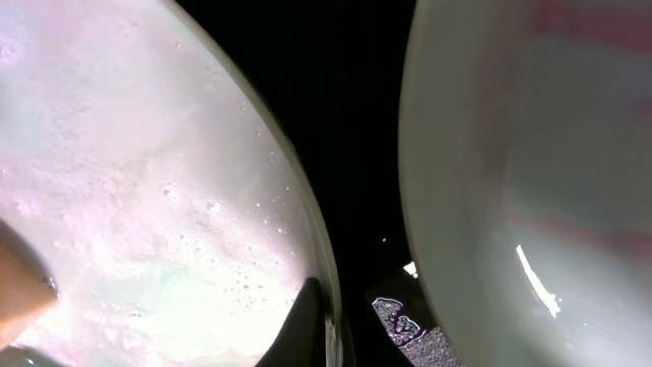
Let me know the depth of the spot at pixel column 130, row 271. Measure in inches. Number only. 4.3
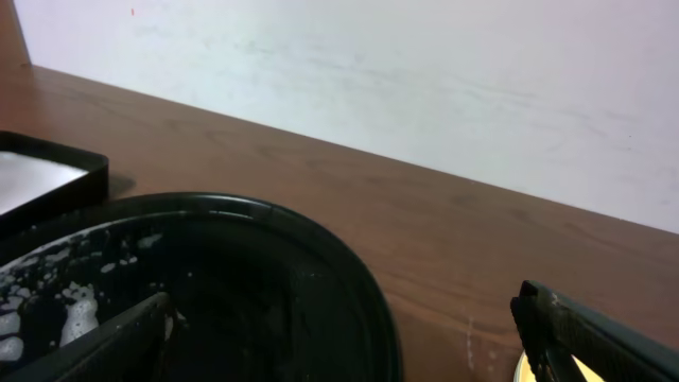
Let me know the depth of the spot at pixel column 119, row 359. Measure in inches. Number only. 2.9
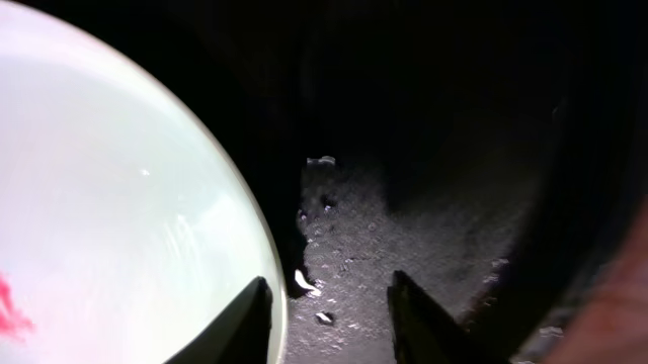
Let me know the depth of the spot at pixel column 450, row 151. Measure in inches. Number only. 3.9
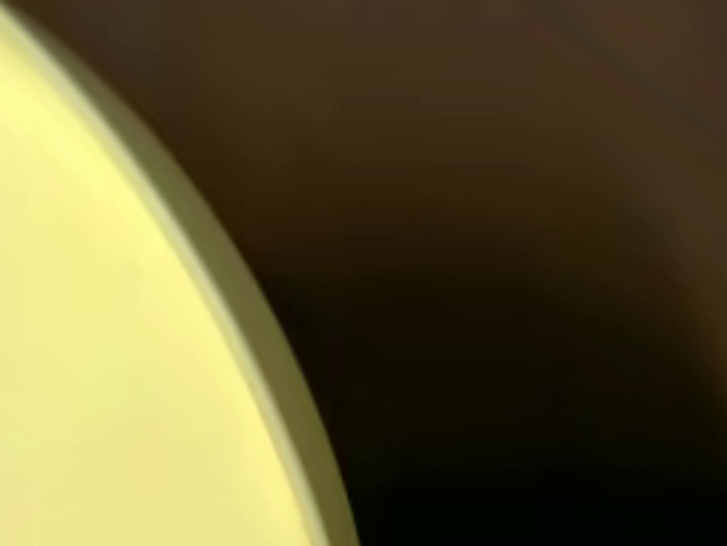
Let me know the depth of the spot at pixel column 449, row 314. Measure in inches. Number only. 13.5
